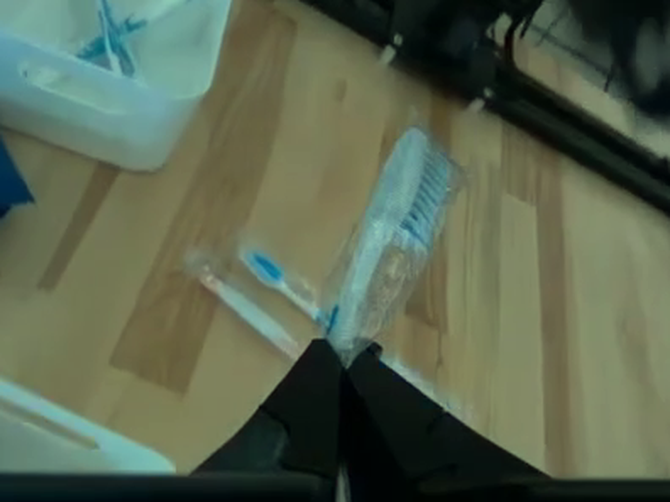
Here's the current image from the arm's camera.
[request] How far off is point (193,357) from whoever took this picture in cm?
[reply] Roughly 31.1 cm.
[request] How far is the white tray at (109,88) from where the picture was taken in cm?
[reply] Roughly 29.1 cm.
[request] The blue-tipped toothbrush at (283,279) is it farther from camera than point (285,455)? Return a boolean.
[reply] True
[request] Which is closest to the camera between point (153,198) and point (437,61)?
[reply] Point (153,198).
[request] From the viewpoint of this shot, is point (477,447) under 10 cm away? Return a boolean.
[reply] True
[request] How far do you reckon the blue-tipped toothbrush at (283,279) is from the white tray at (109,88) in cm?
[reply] Roughly 15.9 cm.
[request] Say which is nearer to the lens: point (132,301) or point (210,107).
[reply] Point (132,301).
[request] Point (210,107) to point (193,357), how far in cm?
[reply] Roughly 19.9 cm.
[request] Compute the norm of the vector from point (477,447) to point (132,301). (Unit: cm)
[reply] Roughly 27.8 cm.
